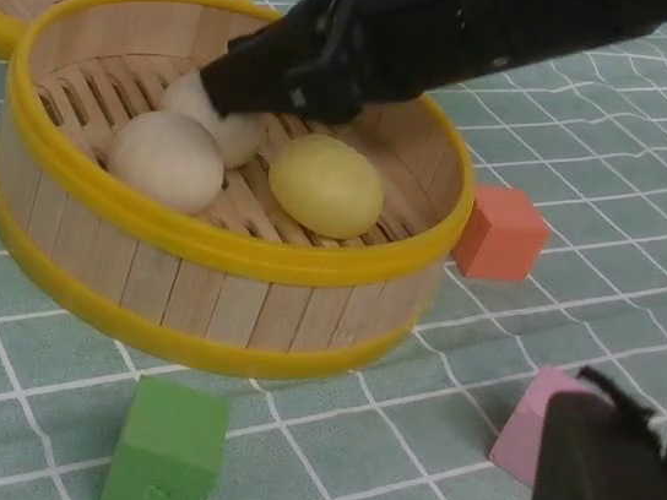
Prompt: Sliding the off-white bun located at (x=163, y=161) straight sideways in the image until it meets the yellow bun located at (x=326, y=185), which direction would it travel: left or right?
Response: Right

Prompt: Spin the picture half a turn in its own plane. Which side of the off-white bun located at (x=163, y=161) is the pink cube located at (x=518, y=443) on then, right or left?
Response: Left

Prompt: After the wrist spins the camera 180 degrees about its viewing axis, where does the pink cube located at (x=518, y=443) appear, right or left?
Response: Left

